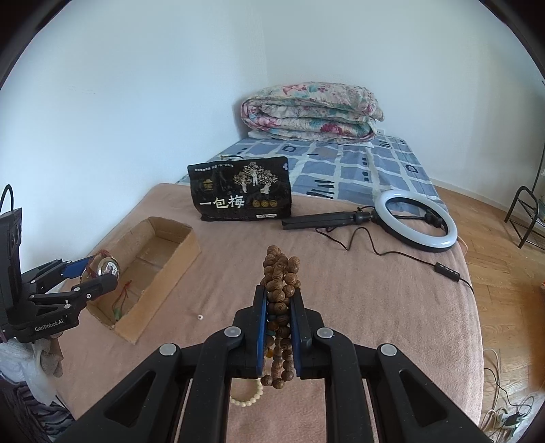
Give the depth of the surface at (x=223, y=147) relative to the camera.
about 102.0 centimeters
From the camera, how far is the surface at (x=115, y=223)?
about 54.4 centimeters
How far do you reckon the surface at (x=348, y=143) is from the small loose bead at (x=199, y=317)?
about 103.2 centimeters
